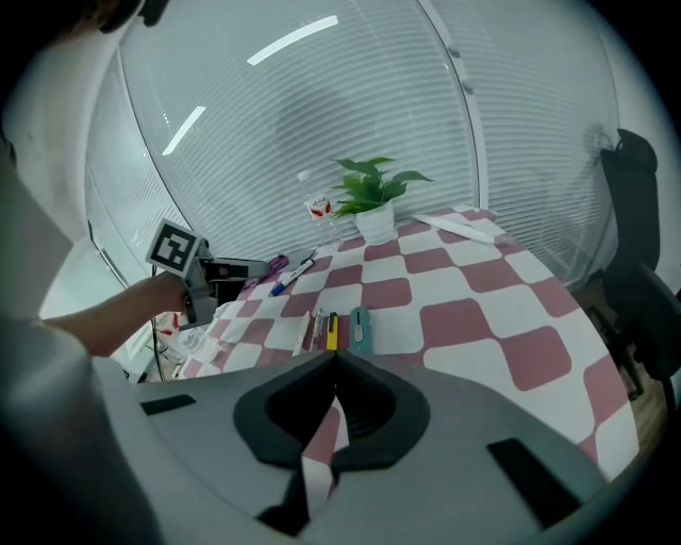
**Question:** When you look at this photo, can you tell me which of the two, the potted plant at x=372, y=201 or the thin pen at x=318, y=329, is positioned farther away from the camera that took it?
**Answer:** the potted plant

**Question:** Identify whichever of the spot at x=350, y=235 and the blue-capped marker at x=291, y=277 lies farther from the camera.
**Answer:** the spot at x=350, y=235

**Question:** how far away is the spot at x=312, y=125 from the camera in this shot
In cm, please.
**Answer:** around 34.9 cm

